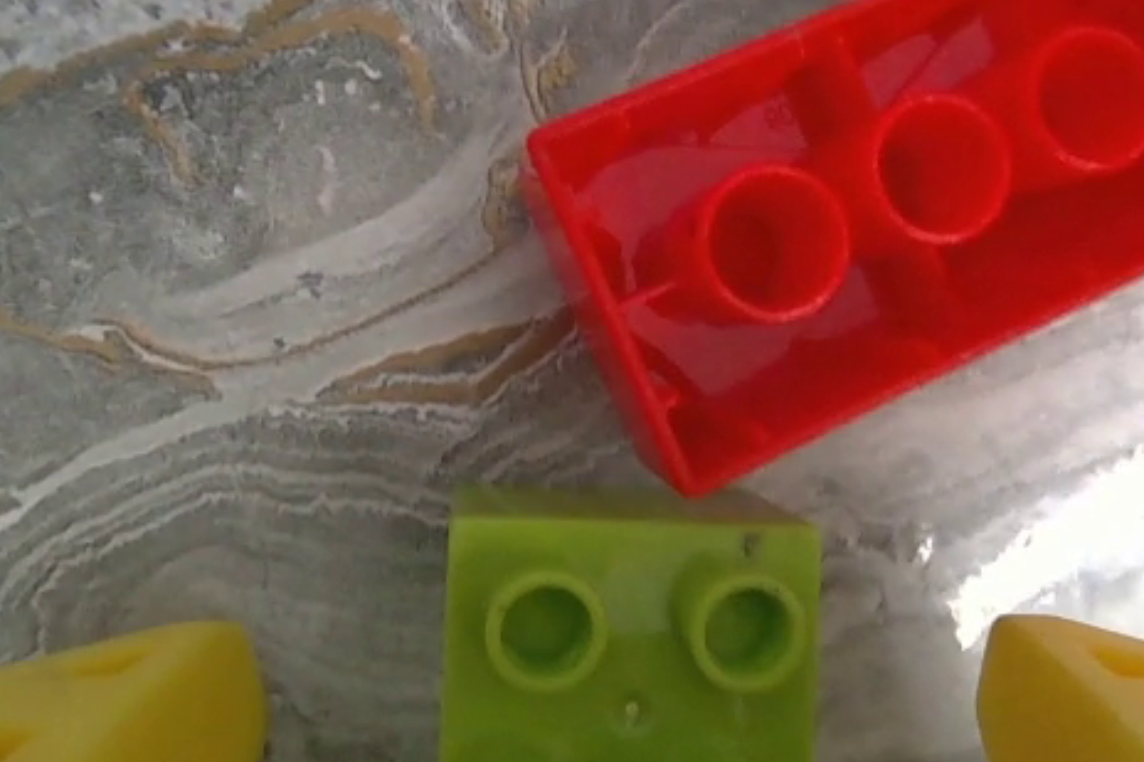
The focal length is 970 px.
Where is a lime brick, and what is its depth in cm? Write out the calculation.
Location: (632, 627)
Endpoints: (444, 689), (814, 704)
Size in pixels = √((814 − 444)² + (704 − 689)²) = 370 px
True size ≈ 3.1 cm
Depth = focal length × true size ÷ size in pixels = 970 × 3.1 ÷ 370 = 8.1 cm
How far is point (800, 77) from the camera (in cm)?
8.8
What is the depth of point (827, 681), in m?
0.102
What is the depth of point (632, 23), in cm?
10.1
